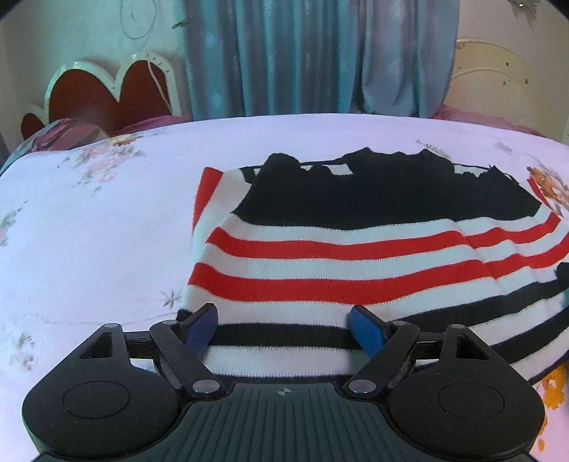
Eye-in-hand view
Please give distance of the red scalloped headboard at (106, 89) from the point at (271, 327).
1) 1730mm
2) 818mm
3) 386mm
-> 1)
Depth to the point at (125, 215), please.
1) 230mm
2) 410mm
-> 1)
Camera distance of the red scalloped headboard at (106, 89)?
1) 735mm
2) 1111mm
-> 2)
